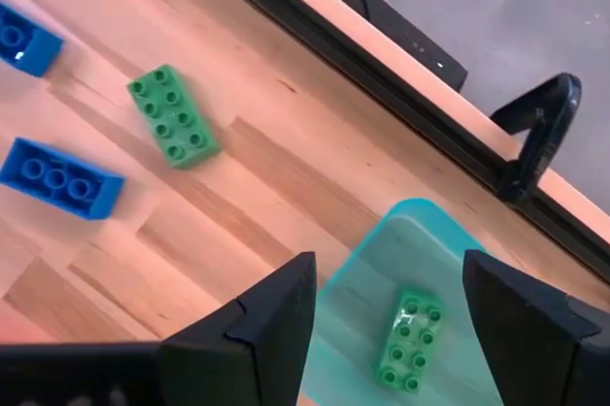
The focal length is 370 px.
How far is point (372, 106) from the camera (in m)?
0.274
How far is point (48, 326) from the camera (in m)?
0.258
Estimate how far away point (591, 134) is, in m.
1.157
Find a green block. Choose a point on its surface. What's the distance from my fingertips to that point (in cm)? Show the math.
Where the fingertips would meet: at (394, 265), depth ≈ 10.9 cm
Green block: at (186, 141), depth ≈ 24.6 cm
Forward = object depth − fingertip depth = 24.6 − 10.9 = 13.7 cm
Right of the fingertips ≈ -12.6 cm
Down from the fingertips ≈ -6.0 cm
Distance = √(forward² + right² + down²) = √(13.7² + (-12.6)² + (-6.0)²) = 19.6 cm
